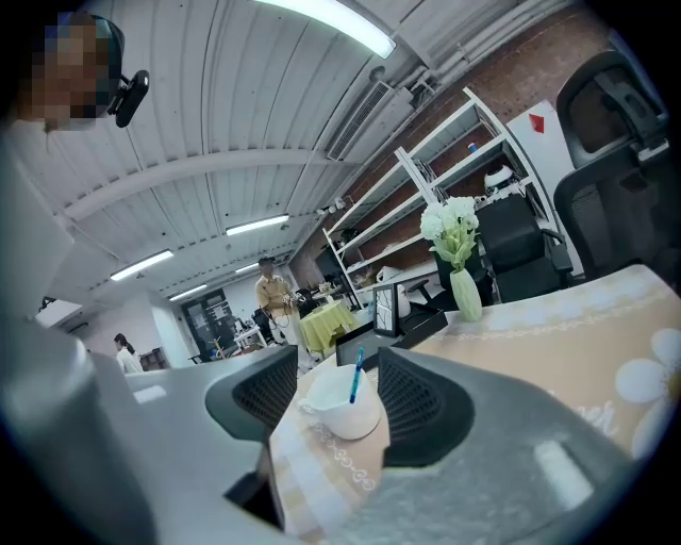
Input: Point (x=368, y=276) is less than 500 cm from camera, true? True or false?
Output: true
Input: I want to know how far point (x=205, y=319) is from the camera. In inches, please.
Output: 167.5 in
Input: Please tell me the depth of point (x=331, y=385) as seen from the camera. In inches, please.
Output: 9.4 in
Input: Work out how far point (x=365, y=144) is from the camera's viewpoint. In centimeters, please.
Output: 199.9 cm
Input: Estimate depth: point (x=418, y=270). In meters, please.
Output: 2.035 m
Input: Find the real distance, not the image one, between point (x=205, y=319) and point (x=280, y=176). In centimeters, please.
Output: 503.1 cm
